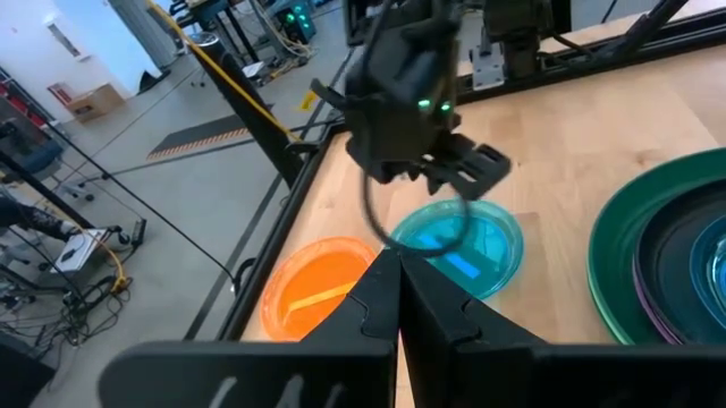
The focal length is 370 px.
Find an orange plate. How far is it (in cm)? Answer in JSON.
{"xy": [318, 289], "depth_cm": 45.6}
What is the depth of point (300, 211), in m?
0.592
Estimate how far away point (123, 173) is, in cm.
390.6
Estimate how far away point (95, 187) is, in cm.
374.0
